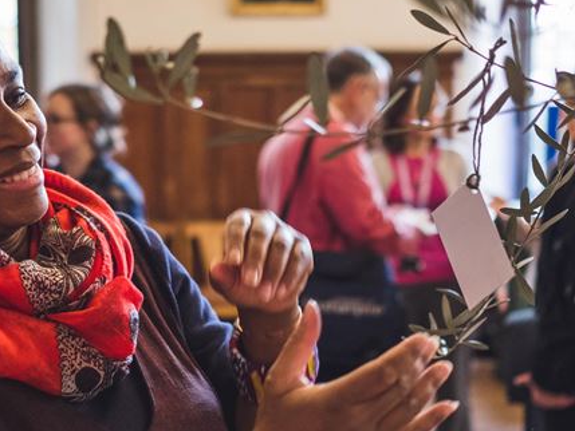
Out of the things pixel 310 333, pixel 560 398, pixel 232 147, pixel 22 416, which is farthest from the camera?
pixel 232 147

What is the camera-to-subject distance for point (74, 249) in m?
1.26

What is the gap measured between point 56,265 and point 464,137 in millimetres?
5283

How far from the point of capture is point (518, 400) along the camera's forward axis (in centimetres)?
380

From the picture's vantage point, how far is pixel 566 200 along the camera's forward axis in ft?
9.32

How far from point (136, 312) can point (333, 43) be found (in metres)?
5.91

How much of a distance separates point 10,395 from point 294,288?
0.31 metres

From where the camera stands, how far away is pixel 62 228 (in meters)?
1.29

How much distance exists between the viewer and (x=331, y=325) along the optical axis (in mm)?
3296

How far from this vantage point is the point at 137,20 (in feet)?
22.8

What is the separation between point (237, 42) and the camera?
276 inches

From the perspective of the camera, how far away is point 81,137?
11.9ft

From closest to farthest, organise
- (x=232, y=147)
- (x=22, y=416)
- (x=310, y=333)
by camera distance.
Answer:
(x=310, y=333), (x=22, y=416), (x=232, y=147)

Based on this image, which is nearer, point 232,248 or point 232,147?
point 232,248

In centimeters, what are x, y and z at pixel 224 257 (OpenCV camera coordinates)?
(-6, 4, 119)

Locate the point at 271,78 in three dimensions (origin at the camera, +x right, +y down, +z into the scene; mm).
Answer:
(-96, -805, 6979)

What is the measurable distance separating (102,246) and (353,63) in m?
2.48

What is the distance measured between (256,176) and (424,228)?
3151mm

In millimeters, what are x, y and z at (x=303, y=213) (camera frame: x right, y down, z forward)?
(46, -5, 3458)

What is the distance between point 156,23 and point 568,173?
6276 millimetres

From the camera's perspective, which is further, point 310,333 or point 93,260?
point 93,260

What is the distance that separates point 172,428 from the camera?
123 centimetres

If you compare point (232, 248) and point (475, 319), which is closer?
point (475, 319)
